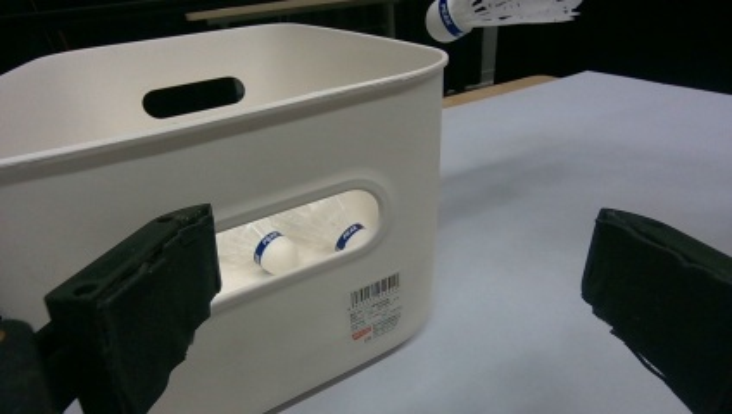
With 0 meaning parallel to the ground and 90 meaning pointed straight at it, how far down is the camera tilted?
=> approximately 32°
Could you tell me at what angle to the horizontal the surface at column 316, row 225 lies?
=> approximately 7°
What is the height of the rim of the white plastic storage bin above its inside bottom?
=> approximately 6 inches
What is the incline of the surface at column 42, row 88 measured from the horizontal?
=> approximately 90°
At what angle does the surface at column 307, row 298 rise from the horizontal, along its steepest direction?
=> approximately 90°
